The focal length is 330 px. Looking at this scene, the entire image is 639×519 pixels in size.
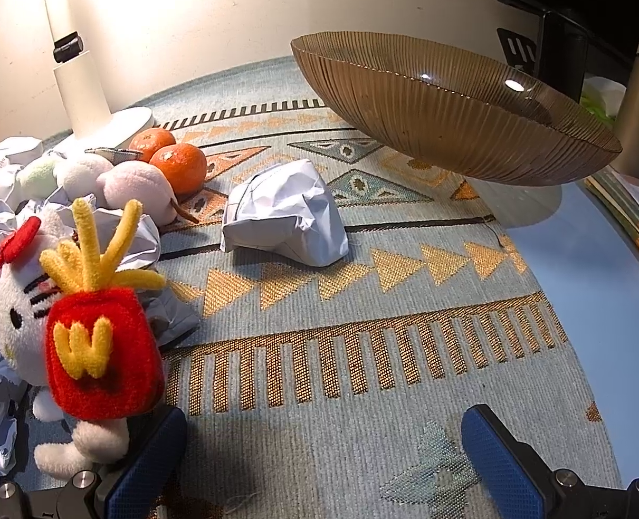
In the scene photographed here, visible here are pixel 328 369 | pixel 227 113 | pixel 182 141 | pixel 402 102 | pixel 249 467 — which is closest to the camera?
pixel 249 467

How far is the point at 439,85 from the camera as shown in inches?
12.19

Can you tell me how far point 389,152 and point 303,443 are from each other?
0.210 meters

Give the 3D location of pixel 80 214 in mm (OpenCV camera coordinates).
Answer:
(-65, -15, 71)

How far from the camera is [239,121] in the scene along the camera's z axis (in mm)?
289

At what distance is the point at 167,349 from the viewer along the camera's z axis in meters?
0.126

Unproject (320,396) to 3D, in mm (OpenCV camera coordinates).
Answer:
(0, 50, 111)

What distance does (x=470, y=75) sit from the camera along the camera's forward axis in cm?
29.8

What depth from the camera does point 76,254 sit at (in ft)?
0.239

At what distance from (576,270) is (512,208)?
6.2 cm

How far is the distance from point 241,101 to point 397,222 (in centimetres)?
25.8

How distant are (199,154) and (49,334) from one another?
15.6 cm

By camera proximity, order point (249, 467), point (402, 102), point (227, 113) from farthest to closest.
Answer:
point (227, 113)
point (402, 102)
point (249, 467)

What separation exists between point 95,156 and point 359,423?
0.622 ft

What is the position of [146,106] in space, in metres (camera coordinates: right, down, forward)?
(-0.221, -0.209, 0.348)

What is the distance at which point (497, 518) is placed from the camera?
7.4cm

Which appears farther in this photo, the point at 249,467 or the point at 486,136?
the point at 486,136

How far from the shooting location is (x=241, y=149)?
245mm

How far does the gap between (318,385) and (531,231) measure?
16.7 centimetres

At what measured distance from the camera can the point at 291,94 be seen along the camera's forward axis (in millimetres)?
337

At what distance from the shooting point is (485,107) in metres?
0.121

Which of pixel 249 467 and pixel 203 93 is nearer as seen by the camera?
pixel 249 467

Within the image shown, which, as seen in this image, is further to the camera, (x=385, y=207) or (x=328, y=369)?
(x=385, y=207)
